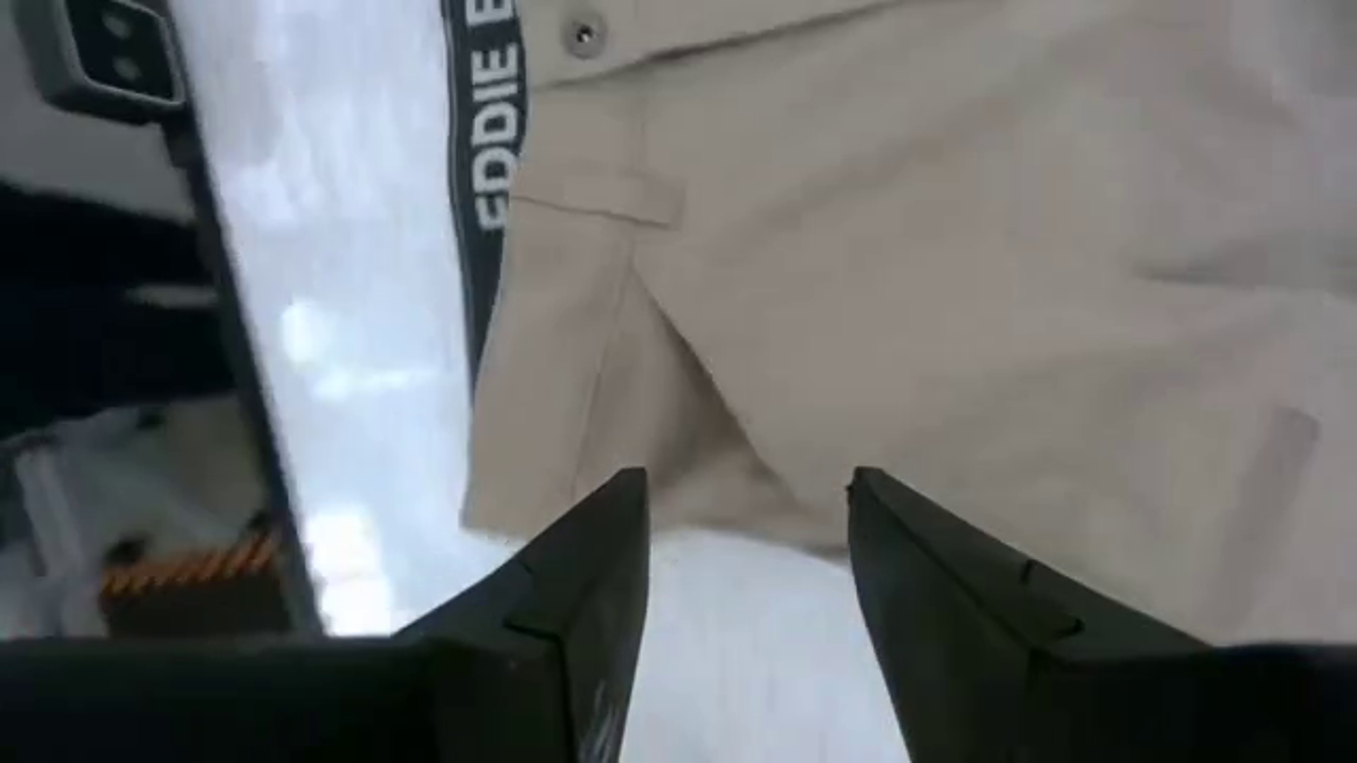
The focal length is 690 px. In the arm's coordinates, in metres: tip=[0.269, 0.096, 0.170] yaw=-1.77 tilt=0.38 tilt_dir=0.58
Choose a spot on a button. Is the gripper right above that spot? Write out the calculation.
Button: pixel (586, 39)
Where the gripper would land: (817, 403)
Gap right in the image ≈ -0.093 m
Gap up in the image ≈ 0.139 m
Image right, in the arm's axes = (cos(yaw), sin(yaw)) = (cos(-1.77), sin(-1.77)) = (-0.198, -0.980)
Image up, in the arm's axes = (-sin(yaw), cos(yaw)) = (0.980, -0.198)
Move = gap right * image right + gap up * image up = -0.093 * (-0.198, -0.980) + 0.139 * (0.980, -0.198) = (0.155, 0.064) m
Goal = tip + move = (0.269, 0.096) + (0.155, 0.064) = (0.424, 0.160) m
Distance to move = sqrt(0.155^2 + 0.064^2) = 0.168 m
Lined up (within 0.02 m)? 0.168 >= 0.02, so no
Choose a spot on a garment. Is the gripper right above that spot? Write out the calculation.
Garment: pixel (929, 240)
Where the gripper would land: (817, 403)
Gap right in the image ≈ 0.036 m
Gap up in the image ≈ 0.058 m
Image right, in the arm's axes = (cos(yaw), sin(yaw)) = (cos(-1.77), sin(-1.77)) = (-0.198, -0.980)
Image up, in the arm's axes = (-sin(yaw), cos(yaw)) = (0.980, -0.198)
Move = gap right * image right + gap up * image up = 0.036 * (-0.198, -0.980) + 0.058 * (0.980, -0.198) = (0.050, -0.047) m
Goal = tip + move = (0.269, 0.096) + (0.050, -0.047) = (0.319, 0.049) m
Distance to move = sqrt(0.050^2 + (-0.047)^2) = 0.069 m
Lined up (within 0.02 m)? 0.069 >= 0.02, so no
